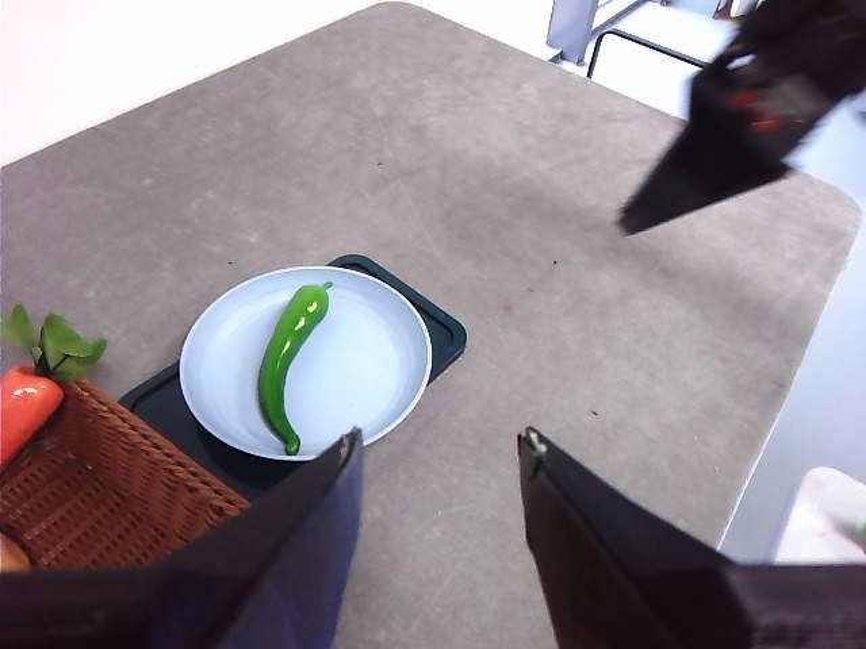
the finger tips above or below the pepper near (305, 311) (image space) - below
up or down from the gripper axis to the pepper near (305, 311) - down
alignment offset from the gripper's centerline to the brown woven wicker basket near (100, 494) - left: 0.239 m, down: 0.190 m
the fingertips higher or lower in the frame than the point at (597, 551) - higher
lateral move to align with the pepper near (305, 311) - left: 0.123 m
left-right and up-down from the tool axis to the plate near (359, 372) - left: 0.073 m, down: 0.152 m
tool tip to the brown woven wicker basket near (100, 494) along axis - 0.248 m
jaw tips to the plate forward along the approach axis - 0.368 m
